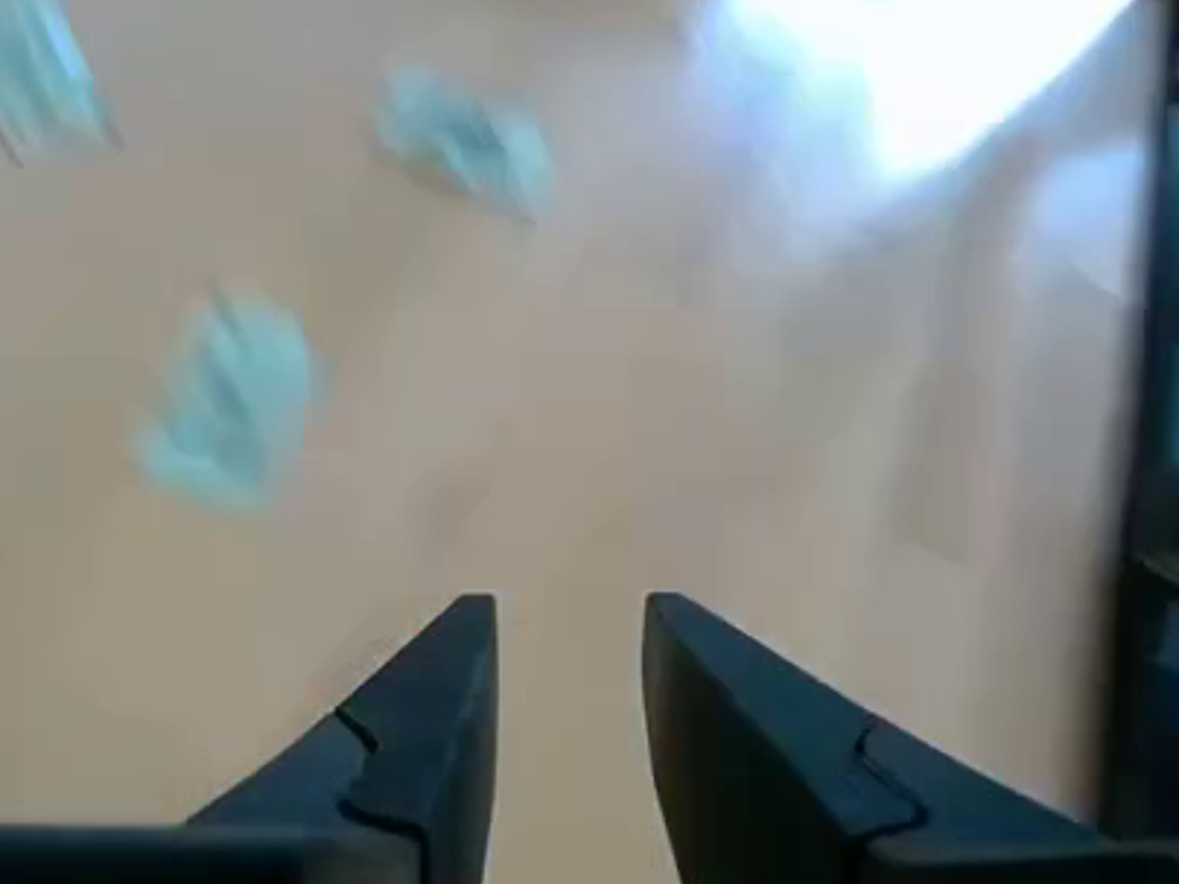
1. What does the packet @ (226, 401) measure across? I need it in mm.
Approx. 40 millimetres
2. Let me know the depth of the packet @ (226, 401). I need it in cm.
Approx. 27.5 centimetres
